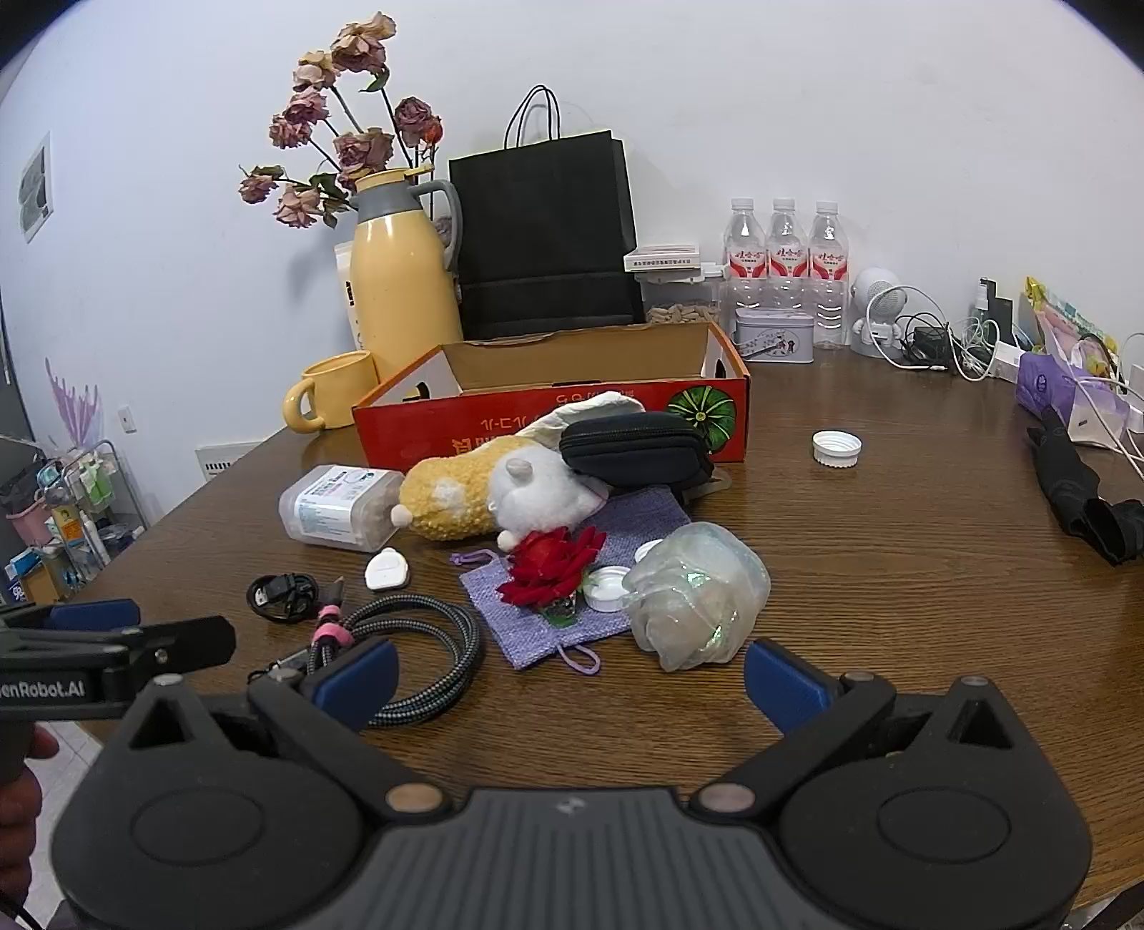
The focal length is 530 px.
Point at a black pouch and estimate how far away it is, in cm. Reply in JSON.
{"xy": [629, 450], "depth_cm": 26.1}
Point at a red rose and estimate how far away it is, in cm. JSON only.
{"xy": [550, 563], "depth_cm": 25.8}
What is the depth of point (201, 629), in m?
0.153
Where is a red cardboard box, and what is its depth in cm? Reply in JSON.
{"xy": [661, 366], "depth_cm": 59.3}
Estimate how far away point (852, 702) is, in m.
0.076
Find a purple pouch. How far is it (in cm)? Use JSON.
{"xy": [645, 514], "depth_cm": 32.3}
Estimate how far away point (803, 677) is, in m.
0.103
